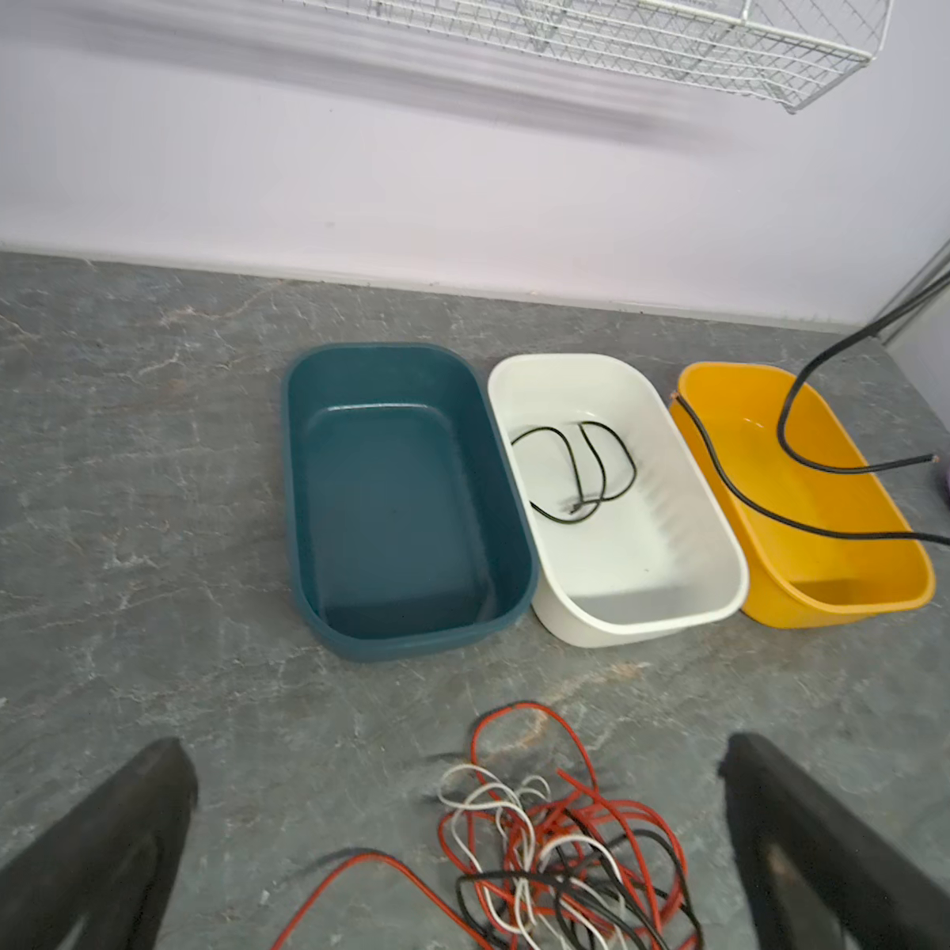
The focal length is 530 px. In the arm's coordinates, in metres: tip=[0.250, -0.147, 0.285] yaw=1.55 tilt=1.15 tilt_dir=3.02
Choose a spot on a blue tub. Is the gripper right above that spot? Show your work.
Blue tub: pixel (412, 556)
Where the gripper would land: (344, 878)
Offset right in the picture ≈ 0.033 m
Offset up in the picture ≈ 0.191 m
Picture right, in the arm's axes = (cos(yaw), sin(yaw)) = (cos(1.55), sin(1.55)) = (0.021, 1.000)
Picture up, in the arm's axes = (-sin(yaw), cos(yaw)) = (-1.000, 0.021)
Move = offset right × picture right + offset up × picture up = 0.033 × (0.021, 1.000) + 0.191 × (-1.000, 0.021) = (-0.190, 0.037) m
Target = tip + move = (0.250, -0.147) + (-0.190, 0.037) = (0.060, -0.110) m
Distance to move = √((-0.190)² + 0.037²) = 0.194 m
Lined up (within 0.02 m)? 0.194 ≥ 0.02, so no
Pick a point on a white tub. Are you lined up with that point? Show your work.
White tub: pixel (644, 571)
Where the gripper would land: (344, 878)
Offset right in the picture ≈ 0.231 m
Offset up in the picture ≈ 0.197 m
Picture right, in the arm's axes = (cos(yaw), sin(yaw)) = (cos(1.55), sin(1.55)) = (0.021, 1.000)
Picture up, in the arm's axes = (-sin(yaw), cos(yaw)) = (-1.000, 0.021)
Move = offset right × picture right + offset up × picture up = 0.231 × (0.021, 1.000) + 0.197 × (-1.000, 0.021) = (-0.192, 0.235) m
Target = tip + move = (0.250, -0.147) + (-0.192, 0.235) = (0.058, 0.088) m
Distance to move = √((-0.192)² + 0.235²) = 0.303 m
Lined up (within 0.02 m)? 0.303 ≥ 0.02, so no
